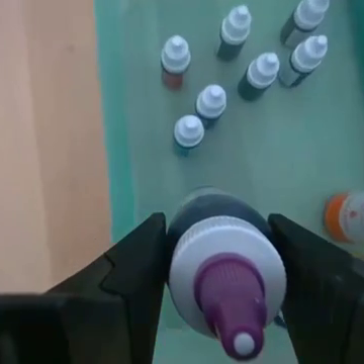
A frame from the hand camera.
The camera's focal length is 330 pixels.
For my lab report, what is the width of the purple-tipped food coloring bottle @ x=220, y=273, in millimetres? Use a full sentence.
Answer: Width-wise, the purple-tipped food coloring bottle @ x=220, y=273 comes in at 27mm.
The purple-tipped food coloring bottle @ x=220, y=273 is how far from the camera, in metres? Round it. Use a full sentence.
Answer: The estimated depth of the purple-tipped food coloring bottle @ x=220, y=273 from the camera is 0.07m.
